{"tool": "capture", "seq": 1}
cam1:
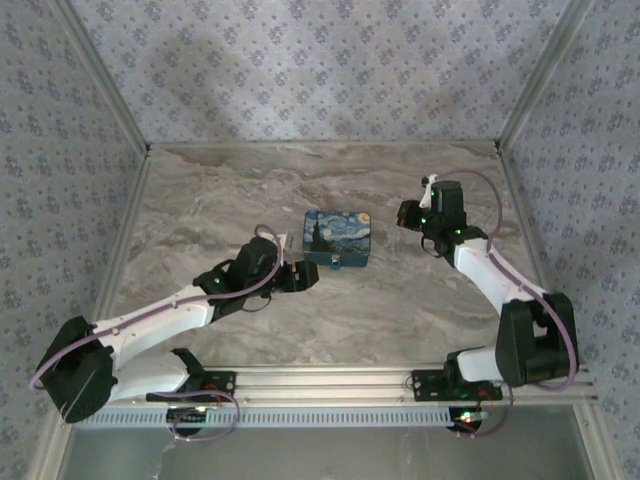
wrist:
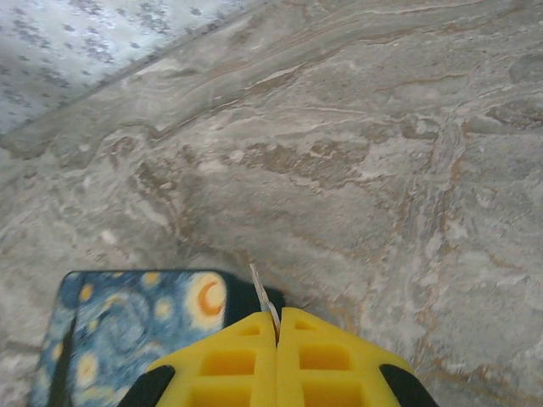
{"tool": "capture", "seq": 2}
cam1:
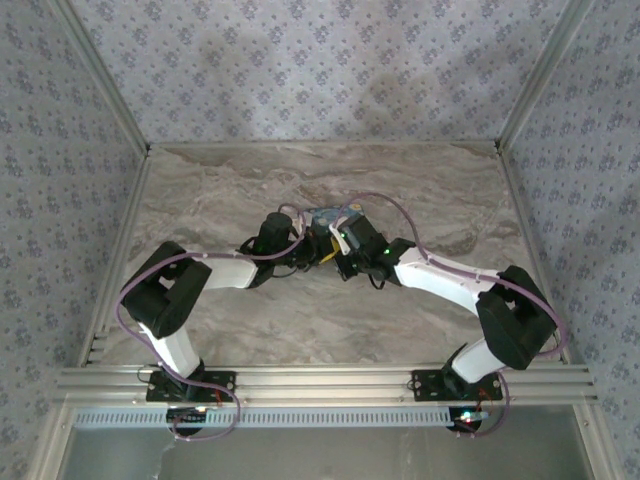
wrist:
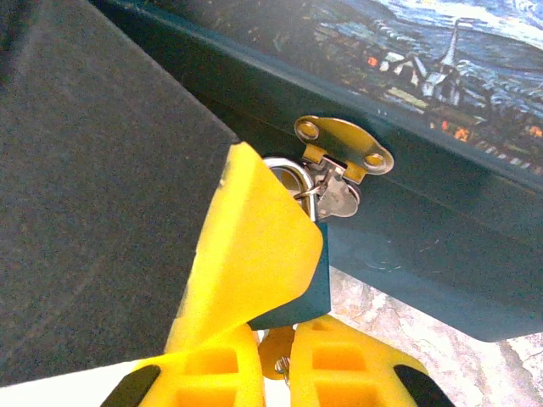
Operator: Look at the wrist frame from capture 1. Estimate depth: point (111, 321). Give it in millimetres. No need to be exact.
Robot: About 228 millimetres
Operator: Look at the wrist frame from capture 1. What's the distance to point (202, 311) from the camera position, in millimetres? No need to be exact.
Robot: About 194 millimetres
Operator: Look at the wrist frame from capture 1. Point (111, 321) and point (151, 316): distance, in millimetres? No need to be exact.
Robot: About 39 millimetres
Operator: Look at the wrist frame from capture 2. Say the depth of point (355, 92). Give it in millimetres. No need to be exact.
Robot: About 65 millimetres
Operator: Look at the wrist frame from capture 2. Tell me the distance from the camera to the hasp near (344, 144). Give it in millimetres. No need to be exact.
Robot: About 74 millimetres
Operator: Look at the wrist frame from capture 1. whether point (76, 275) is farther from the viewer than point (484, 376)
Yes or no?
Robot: Yes
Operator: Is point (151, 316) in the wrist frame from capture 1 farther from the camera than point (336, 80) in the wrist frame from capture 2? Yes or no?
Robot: Yes
